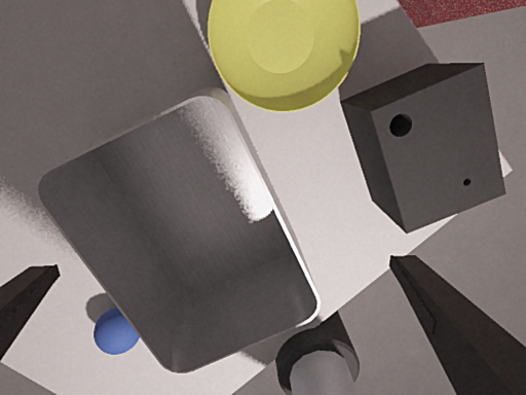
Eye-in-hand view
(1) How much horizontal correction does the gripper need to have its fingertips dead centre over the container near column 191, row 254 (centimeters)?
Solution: About 6 cm
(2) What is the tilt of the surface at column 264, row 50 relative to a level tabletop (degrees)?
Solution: About 0°
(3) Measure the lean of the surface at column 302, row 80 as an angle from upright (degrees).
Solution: About 57°
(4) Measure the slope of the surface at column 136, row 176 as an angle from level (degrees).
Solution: About 0°
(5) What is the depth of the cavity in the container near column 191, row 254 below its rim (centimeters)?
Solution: About 10 cm
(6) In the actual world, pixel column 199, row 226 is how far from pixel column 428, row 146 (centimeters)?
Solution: About 20 cm
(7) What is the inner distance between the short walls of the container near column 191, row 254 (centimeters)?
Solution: About 17 cm
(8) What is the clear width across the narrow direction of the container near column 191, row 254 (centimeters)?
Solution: About 12 cm
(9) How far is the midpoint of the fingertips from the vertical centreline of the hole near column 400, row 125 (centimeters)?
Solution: About 12 cm
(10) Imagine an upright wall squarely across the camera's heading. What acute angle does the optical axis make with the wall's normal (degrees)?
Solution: About 69°
